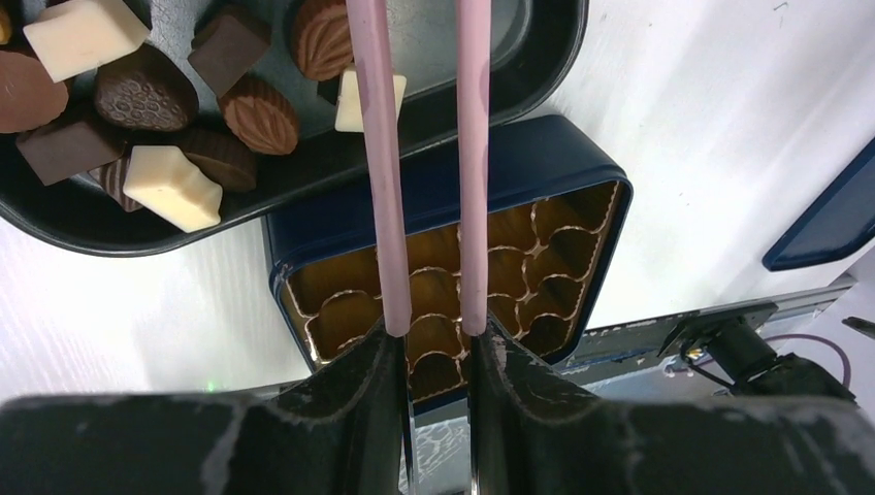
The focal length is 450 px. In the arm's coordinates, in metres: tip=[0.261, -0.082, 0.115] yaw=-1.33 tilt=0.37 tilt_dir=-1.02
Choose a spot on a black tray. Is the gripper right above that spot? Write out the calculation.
Black tray: at (65, 211)
Spot straight below the gripper: (363, 146)
Error right in the picture ≈ -0.123 m
Error up in the picture ≈ 0.007 m, ignoring height (the point only appears below the landing spot because of the viewpoint)
Picture right, in the arm's axes = (cos(yaw), sin(yaw)) = (cos(-1.33), sin(-1.33)) = (0.238, -0.971)
Picture up, in the arm's axes = (-sin(yaw), cos(yaw)) = (0.971, 0.238)
Move = error right · picture right + error up · picture up = -0.123 · (0.238, -0.971) + 0.007 · (0.971, 0.238) = (-0.022, 0.121) m
New position = tip + move = (0.261, -0.082) + (-0.022, 0.121) = (0.239, 0.039) m
Length of the move = √((-0.022)² + 0.121²) = 0.123 m
Lined up (within 0.02 m)? 0.123 ≥ 0.02, so no
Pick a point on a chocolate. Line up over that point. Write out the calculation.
Chocolate: at (143, 90)
Spot straight below the gripper: (363, 146)
Error right in the picture ≈ -0.076 m
Error up in the picture ≈ 0.051 m
Picture right, in the arm's axes = (cos(yaw), sin(yaw)) = (cos(-1.33), sin(-1.33)) = (0.238, -0.971)
Picture up, in the arm's axes = (-sin(yaw), cos(yaw)) = (0.971, 0.238)
Move = error right · picture right + error up · picture up = -0.076 · (0.238, -0.971) + 0.051 · (0.971, 0.238) = (0.031, 0.086) m
New position = tip + move = (0.261, -0.082) + (0.031, 0.086) = (0.292, 0.004) m
Length of the move = √(0.031² + 0.086²) = 0.091 m
Lined up before moving (within 0.02 m)? 0.091 ≥ 0.02, so no
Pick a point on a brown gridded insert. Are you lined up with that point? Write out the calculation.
Brown gridded insert: at (548, 232)
Spot straight below the gripper: (363, 146)
Error right in the picture ≈ 0.090 m
Error up in the picture ≈ -0.052 m
Picture right, in the arm's axes = (cos(yaw), sin(yaw)) = (cos(-1.33), sin(-1.33)) = (0.238, -0.971)
Picture up, in the arm's axes = (-sin(yaw), cos(yaw)) = (0.971, 0.238)
Move = error right · picture right + error up · picture up = 0.090 · (0.238, -0.971) + (-0.052) · (0.971, 0.238) = (-0.029, -0.100) m
New position = tip + move = (0.261, -0.082) + (-0.029, -0.100) = (0.232, -0.182) m
Length of the move = √((-0.029)² + (-0.100)²) = 0.104 m
Lined up (within 0.02 m)? 0.104 ≥ 0.02, so no
